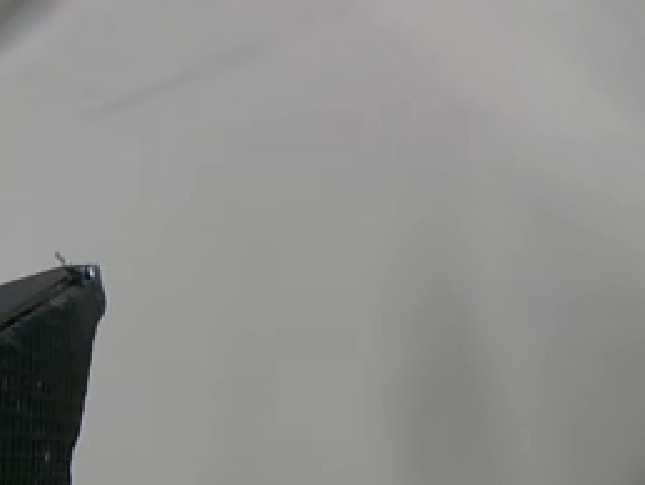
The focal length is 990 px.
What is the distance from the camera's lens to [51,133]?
311 mm

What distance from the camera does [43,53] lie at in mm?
345

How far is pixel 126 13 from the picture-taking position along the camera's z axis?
14.34 inches

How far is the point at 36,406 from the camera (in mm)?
84

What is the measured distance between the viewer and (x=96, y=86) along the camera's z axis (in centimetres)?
33.1
